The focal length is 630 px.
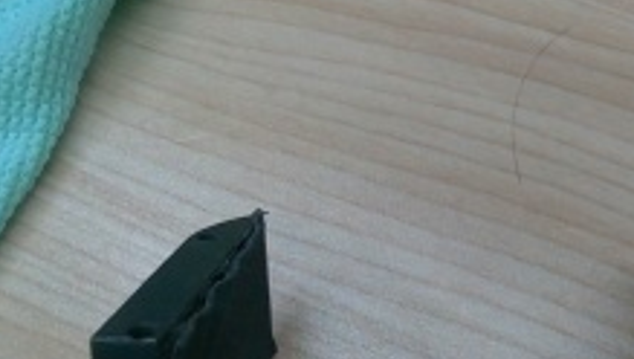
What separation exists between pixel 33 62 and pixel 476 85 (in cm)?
8.8

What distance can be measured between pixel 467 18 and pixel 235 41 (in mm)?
52

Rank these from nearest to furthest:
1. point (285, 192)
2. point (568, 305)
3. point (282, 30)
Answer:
point (568, 305) → point (285, 192) → point (282, 30)

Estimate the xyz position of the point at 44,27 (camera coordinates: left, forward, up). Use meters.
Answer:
(0.053, 0.138, 0.030)

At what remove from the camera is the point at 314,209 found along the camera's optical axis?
0.388ft

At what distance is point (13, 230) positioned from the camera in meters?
0.13

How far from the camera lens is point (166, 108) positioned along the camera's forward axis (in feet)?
0.45

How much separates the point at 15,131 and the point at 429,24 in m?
0.09

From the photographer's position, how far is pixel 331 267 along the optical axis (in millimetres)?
111

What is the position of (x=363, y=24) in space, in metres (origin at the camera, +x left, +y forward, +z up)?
(-0.011, 0.143, 0.035)

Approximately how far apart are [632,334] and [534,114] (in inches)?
1.90

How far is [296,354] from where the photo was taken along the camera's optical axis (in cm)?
10.3

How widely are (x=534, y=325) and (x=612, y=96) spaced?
2.11 inches

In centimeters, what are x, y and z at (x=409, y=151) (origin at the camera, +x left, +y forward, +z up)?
(-1.8, 12.2, 0.5)

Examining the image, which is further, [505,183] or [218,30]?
[218,30]

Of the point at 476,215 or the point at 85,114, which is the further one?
the point at 85,114

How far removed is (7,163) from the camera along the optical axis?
0.432 ft

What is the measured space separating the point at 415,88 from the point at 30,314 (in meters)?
0.08

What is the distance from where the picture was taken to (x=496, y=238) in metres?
0.11

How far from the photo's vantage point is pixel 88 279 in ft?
0.39

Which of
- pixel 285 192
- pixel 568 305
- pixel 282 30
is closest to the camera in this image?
pixel 568 305

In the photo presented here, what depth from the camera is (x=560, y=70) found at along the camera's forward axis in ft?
0.42
